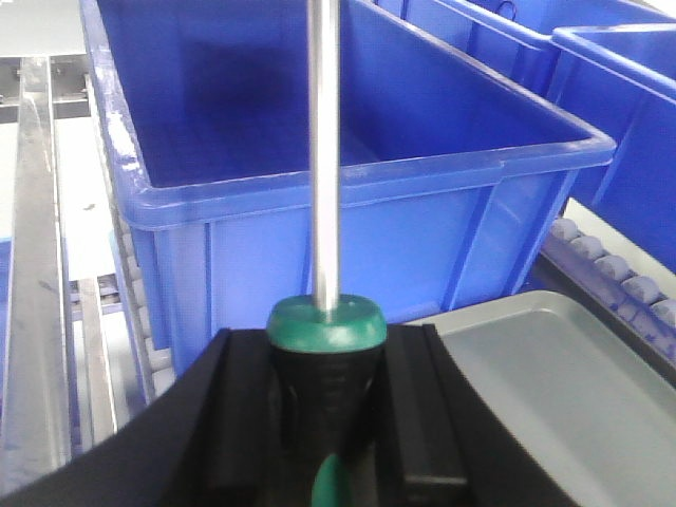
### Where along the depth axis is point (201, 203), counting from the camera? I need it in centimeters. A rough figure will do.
That's 28 cm.

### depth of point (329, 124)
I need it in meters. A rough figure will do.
About 0.11 m from the camera.

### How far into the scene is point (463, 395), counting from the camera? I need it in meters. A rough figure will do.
Depth: 0.09 m.

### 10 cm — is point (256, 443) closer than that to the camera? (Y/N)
Y

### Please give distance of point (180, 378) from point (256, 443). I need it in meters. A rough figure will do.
Best guess: 0.02 m.

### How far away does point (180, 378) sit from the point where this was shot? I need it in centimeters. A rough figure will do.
Point (180, 378) sits about 9 cm away.

